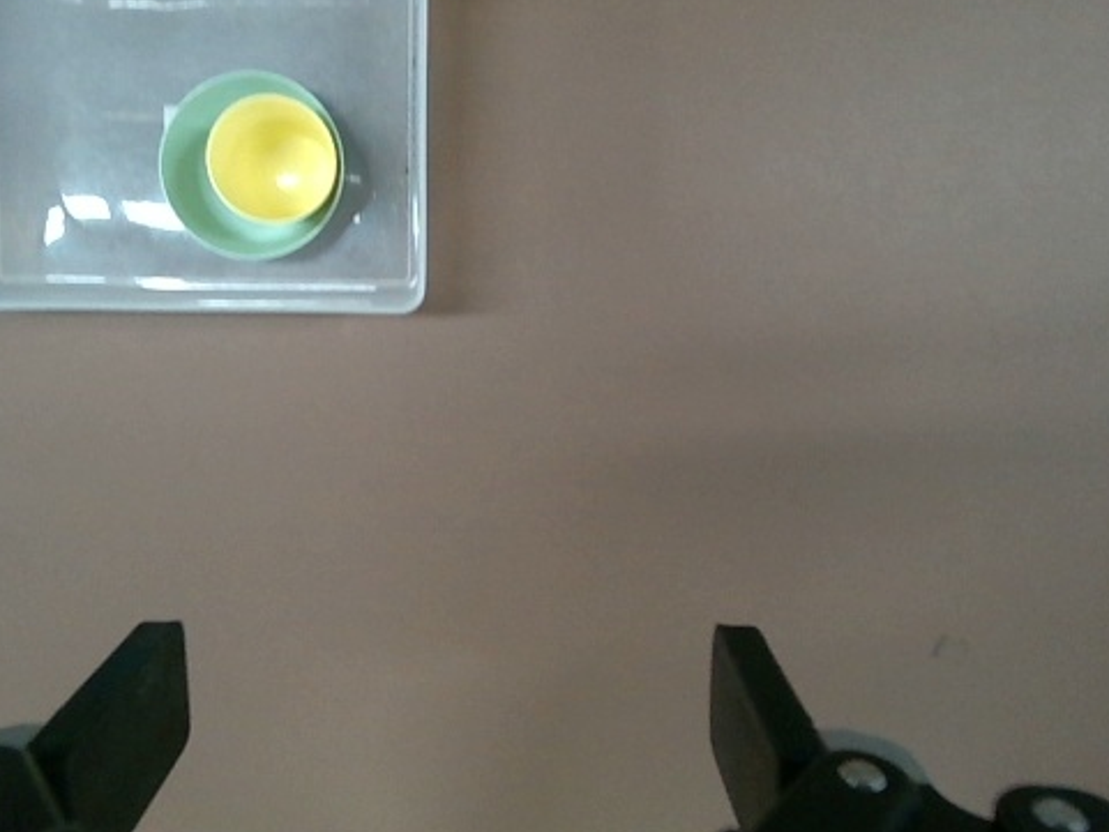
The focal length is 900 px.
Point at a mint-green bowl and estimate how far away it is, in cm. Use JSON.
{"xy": [190, 194], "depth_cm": 59.7}
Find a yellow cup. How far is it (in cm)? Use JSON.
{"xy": [270, 155], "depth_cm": 59.4}
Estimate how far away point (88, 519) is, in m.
0.63
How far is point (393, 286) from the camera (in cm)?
62.8
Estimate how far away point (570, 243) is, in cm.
62.9
